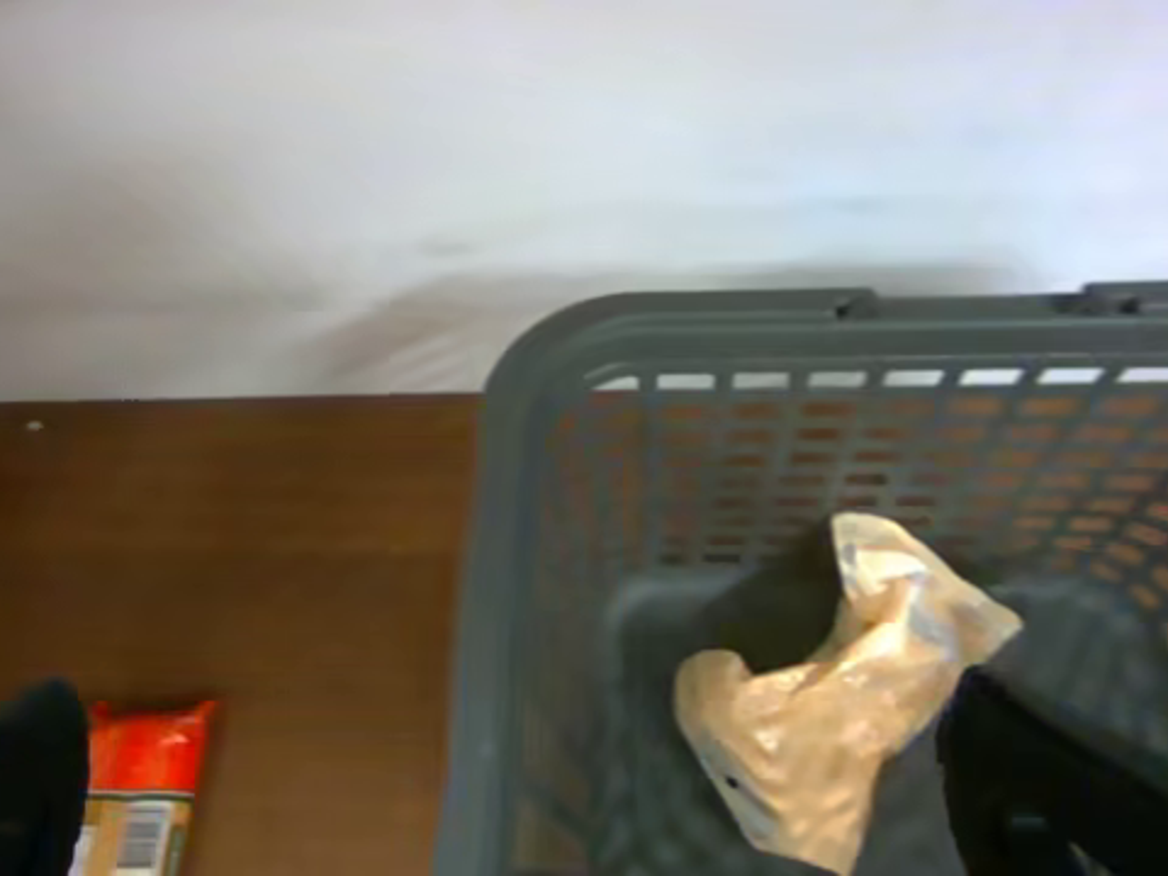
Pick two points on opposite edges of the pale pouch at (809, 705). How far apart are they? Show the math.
True span ~ 19.8 cm
Opposite edges: (734, 814), (921, 544)
Apparent span = sqrt((921 - 734)**2 + (814 - 544)**2) = 328 px
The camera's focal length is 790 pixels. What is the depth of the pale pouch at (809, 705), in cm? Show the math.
Depth = focal length * true span / apparent span = 790 * 19.8 / 328 = 47.7 cm
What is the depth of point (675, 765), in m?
0.49
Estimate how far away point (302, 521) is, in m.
0.64
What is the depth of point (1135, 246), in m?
0.51
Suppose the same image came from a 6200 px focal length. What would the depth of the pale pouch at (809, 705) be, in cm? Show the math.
Depth = focal length * true span / apparent span = 6200 * 19.8 / 328 = 374.3 cm
